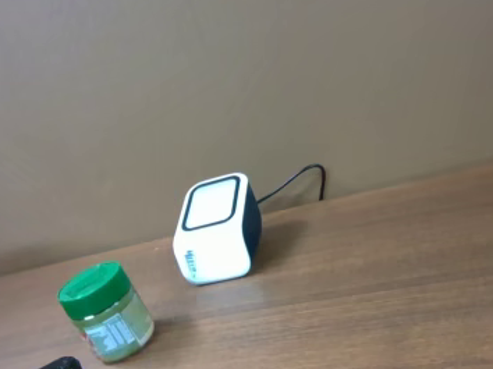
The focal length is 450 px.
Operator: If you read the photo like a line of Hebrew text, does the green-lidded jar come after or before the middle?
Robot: after
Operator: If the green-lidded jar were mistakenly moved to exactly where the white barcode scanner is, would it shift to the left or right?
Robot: right
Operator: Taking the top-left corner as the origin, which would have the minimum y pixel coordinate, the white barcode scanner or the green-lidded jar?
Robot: the white barcode scanner
